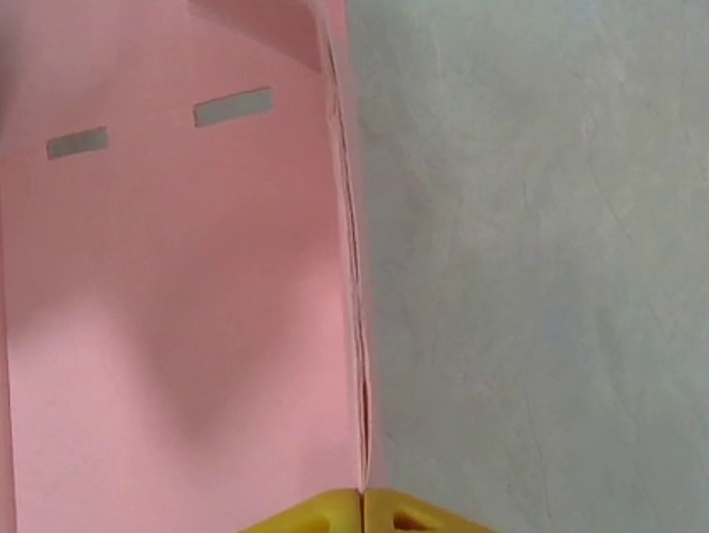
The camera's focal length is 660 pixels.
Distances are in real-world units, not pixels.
measured distance the point at x=464, y=29 to the point at x=244, y=513: 0.194 metres
the point at x=362, y=160 observed depth: 0.227 metres
viewer distance to the point at x=271, y=189: 0.139 metres
Euclidean the point at x=518, y=498–the point at x=313, y=385: 0.141 metres
the point at x=513, y=293 depth value: 0.251 metres
spatial distance the point at x=271, y=189 to the point at x=362, y=160: 0.092 metres
the point at x=518, y=498 depth: 0.242 metres
the point at x=313, y=385 depth: 0.136 metres
